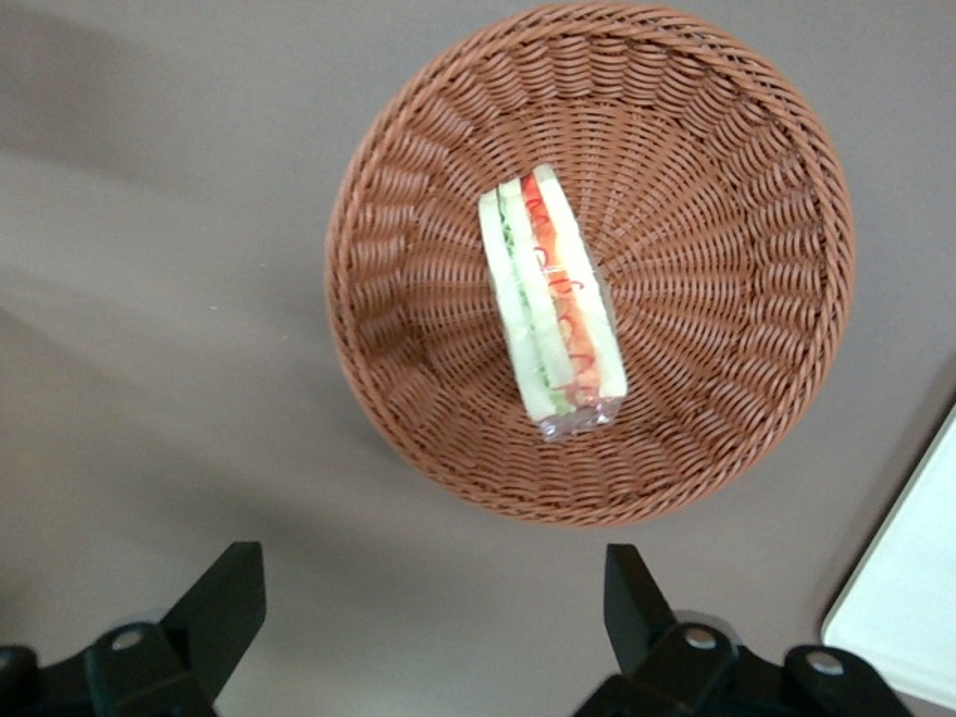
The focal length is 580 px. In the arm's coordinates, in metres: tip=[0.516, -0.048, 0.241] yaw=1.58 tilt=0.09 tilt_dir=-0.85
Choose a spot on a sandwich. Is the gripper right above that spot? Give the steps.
Sandwich: pixel (548, 314)
Going straight down, the gripper lands at: (484, 369)
Error right in the image: about 0.036 m
Error up in the image: about 0.049 m
Image right, in the arm's axes = (cos(yaw), sin(yaw)) = (cos(1.58), sin(1.58)) = (-0.009, 1.000)
Image up, in the arm's axes = (-sin(yaw), cos(yaw)) = (-1.000, -0.009)
Move = error right * image right + error up * image up = 0.036 * (-0.009, 1.000) + 0.049 * (-1.000, -0.009) = (-0.049, 0.036) m
New position = tip + move = (0.516, -0.048) + (-0.049, 0.036) = (0.467, -0.012) m
Distance to move = sqrt((-0.049)^2 + 0.036^2) = 0.061 m
Lined up (within 0.02 m)? 0.061 >= 0.02, so no
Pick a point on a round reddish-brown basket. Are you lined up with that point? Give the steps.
Round reddish-brown basket: pixel (433, 433)
Going straight down, the gripper lands at: (484, 369)
Error right in the image: about -0.031 m
Error up in the image: about -0.036 m
Image right, in the arm's axes = (cos(yaw), sin(yaw)) = (cos(1.58), sin(1.58)) = (-0.009, 1.000)
Image up, in the arm's axes = (-sin(yaw), cos(yaw)) = (-1.000, -0.009)
Move = error right * image right + error up * image up = -0.031 * (-0.009, 1.000) + (-0.036) * (-1.000, -0.009) = (0.036, -0.031) m
New position = tip + move = (0.516, -0.048) + (0.036, -0.031) = (0.552, -0.079) m
Distance to move = sqrt(0.036^2 + (-0.031)^2) = 0.048 m
Lined up (within 0.02 m)? 0.048 >= 0.02, so no
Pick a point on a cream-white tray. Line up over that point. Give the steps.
Cream-white tray: pixel (911, 583)
Going straight down, the gripper lands at: (484, 369)
Error right in the image: about 0.307 m
Error up in the image: about -0.161 m
Image right, in the arm's axes = (cos(yaw), sin(yaw)) = (cos(1.58), sin(1.58)) = (-0.009, 1.000)
Image up, in the arm's axes = (-sin(yaw), cos(yaw)) = (-1.000, -0.009)
Move = error right * image right + error up * image up = 0.307 * (-0.009, 1.000) + (-0.161) * (-1.000, -0.009) = (0.158, 0.308) m
New position = tip + move = (0.516, -0.048) + (0.158, 0.308) = (0.674, 0.260) m
Distance to move = sqrt(0.158^2 + 0.308^2) = 0.346 m
Lined up already (within 0.02 m)? 0.346 >= 0.02, so no
